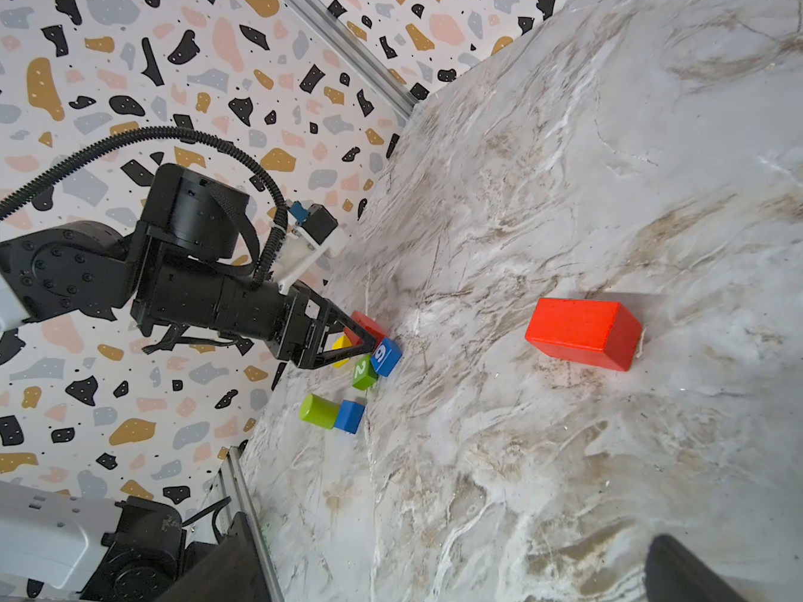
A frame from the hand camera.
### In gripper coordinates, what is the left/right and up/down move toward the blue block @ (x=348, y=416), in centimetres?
It's 10.5 cm to the left and 18.5 cm down in the gripper's frame.

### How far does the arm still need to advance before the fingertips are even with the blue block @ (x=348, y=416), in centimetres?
Approx. 28.4 cm.

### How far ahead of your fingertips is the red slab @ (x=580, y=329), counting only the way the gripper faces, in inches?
5.7 in.

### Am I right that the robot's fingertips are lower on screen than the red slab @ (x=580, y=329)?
Yes.

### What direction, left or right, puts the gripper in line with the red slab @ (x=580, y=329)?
It's right for the red slab @ (x=580, y=329).

